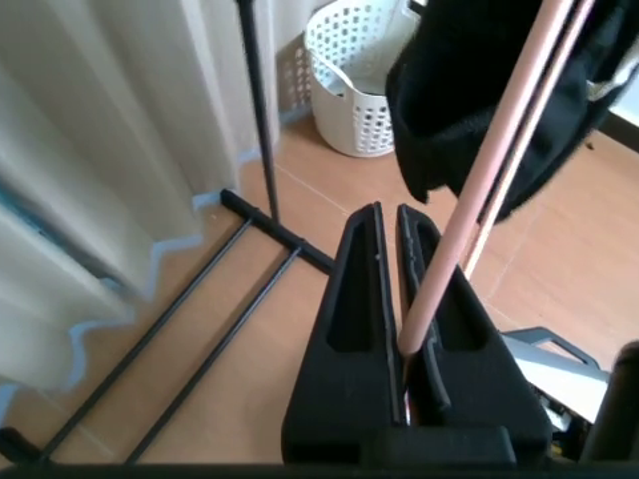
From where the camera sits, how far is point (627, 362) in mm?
383

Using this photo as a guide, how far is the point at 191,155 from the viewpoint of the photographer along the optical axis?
109.7 centimetres

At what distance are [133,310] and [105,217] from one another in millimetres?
339

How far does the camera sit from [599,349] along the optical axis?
1.143 metres

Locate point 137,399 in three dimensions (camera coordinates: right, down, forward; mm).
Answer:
(-438, 389, 1090)

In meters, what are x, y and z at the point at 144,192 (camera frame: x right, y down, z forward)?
(-0.378, -0.103, 0.980)

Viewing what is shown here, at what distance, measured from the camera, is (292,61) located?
125.2 centimetres

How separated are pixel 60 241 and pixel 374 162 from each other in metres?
0.893

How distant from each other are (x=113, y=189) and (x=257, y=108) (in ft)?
1.264

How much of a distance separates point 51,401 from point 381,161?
1098 mm

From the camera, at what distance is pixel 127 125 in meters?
0.783

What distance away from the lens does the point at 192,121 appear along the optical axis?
0.994 m

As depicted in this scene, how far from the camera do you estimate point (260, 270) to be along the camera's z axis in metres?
1.237

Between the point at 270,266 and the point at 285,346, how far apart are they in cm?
22.9

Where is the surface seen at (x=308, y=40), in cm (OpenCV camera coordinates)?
(-2.9, -52.8, 116.0)

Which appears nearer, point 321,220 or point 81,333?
point 81,333

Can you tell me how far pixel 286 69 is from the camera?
1271 mm

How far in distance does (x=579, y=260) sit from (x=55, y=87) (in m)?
1.350

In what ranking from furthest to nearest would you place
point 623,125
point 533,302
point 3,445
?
point 623,125 > point 533,302 > point 3,445

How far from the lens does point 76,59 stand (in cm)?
64.2

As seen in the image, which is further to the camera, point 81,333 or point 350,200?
point 350,200

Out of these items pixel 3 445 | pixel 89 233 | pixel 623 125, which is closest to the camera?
pixel 89 233
